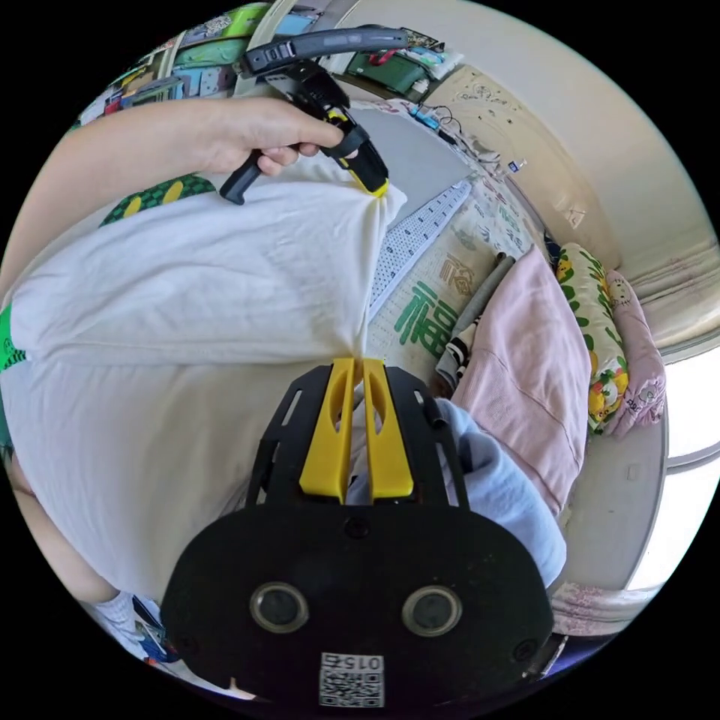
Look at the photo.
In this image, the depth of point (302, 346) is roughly 8 inches.
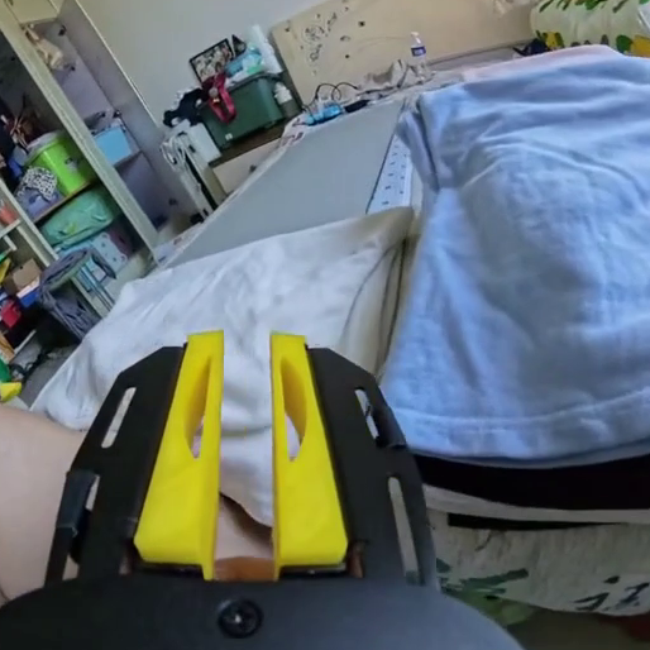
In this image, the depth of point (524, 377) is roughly 7 inches.
